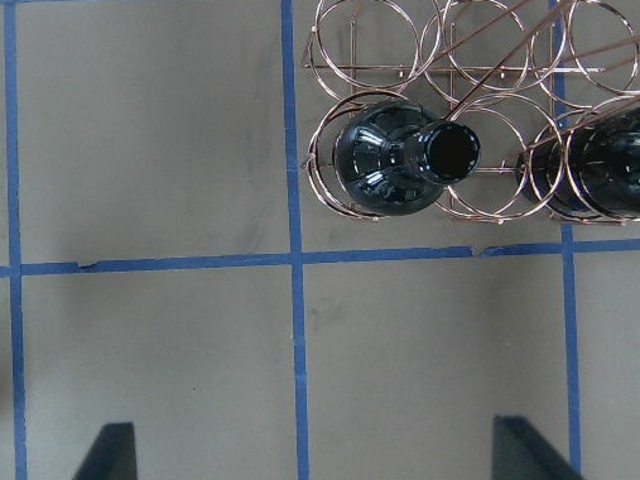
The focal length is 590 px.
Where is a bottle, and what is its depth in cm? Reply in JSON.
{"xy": [397, 156], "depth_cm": 31.3}
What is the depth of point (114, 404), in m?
0.509
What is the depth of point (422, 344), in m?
0.510
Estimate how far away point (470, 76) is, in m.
0.510
